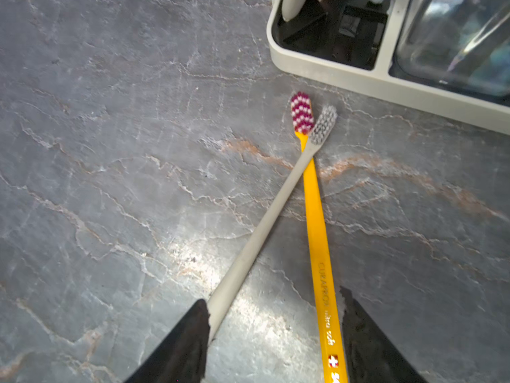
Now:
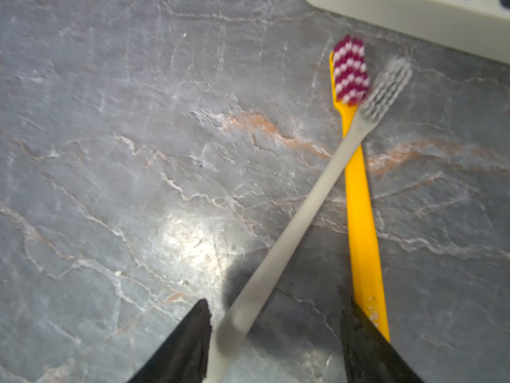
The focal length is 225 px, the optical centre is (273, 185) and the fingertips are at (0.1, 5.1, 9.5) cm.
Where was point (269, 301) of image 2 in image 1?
[251, 272]
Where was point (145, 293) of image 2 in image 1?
[163, 269]
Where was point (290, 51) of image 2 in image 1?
[267, 98]
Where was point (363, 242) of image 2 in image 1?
[315, 228]
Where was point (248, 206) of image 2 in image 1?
[238, 204]
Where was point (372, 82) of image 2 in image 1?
[315, 120]
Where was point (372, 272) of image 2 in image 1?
[322, 251]
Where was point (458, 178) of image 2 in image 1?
[380, 181]
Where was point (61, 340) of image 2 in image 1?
[98, 307]
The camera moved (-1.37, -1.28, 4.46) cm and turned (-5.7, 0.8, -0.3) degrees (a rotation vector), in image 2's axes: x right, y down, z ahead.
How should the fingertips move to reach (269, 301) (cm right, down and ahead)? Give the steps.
Match in image 1: (251, 272)
Lens distortion: small
Corrected for the turn = (251, 272) rotated by (5.7, -0.8, 0.3) degrees = (248, 247)
Parallax in y = 247 − 301 = -54 px
Pixels from centre = 247 − 185 = 62 px
Depth = (focal length × move down − pixels from centre × move ahead) / parallax = (225 × (-1.28) − 62 × 4.46) / (-54) = (-288 − 276.52) / (-54) = -564.52 / (-54) = 10.5 cm
Right of the camera ≈ -0.2 cm
Down from the camera ≈ 5.0 cm
From the fingertips = (right, down, depth) − fingertips = (-0.2, 5.0, 10.5) − (0.1, 5.1, 9.5) = (-0.3, -0.1, 1.0) cm
Is that point where the fingertips would close? maybe
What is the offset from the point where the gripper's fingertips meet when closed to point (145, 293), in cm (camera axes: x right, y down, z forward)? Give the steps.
Match in image 1: (163, 269)
Lens distortion: small
Corrected for the turn = (163, 269) rotated by (5.7, -0.8, 0.3) degrees = (162, 244)
Parallax in y = 244 − 293 = -49 px
Pixels from centre = 244 − 185 = 59 px
Depth = (focal length × move down − pixels from centre × move ahead) / parallax = (225 × (-1.28) − 59 × 4.46) / (-49) = (-288 − 263.14) / (-49) = -551.14 / (-49) = 11.2 cm
Right of the camera ≈ -6.4 cm
Down from the camera ≈ 5.0 cm
From the fingertips = (right, down, depth) − fingertips = (-6.4, 5.0, 11.2) − (0.1, 5.1, 9.5) = (-6.5, -0.1, 1.7) cm
Is that point where the fingertips would close? no
